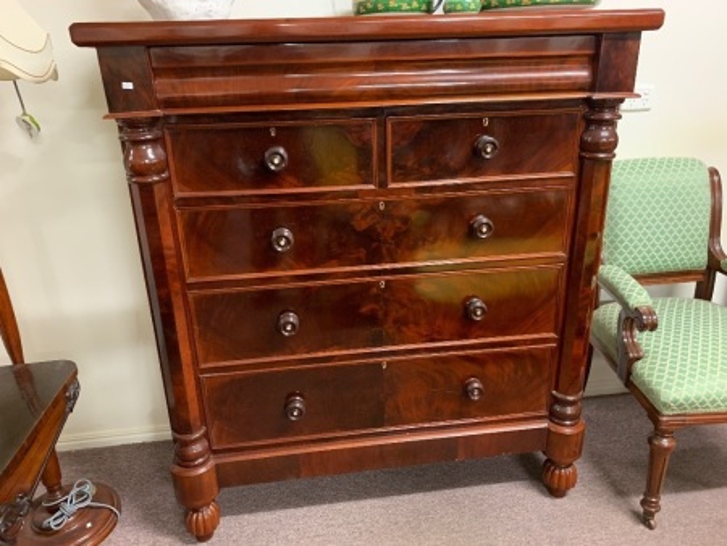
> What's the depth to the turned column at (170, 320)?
roughly 195.6 cm
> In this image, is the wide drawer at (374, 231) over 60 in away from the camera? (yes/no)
yes
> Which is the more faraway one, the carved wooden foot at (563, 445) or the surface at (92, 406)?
the surface at (92, 406)
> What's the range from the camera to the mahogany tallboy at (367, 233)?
roughly 198.4 cm
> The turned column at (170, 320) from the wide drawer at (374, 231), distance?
roughly 52.1 cm
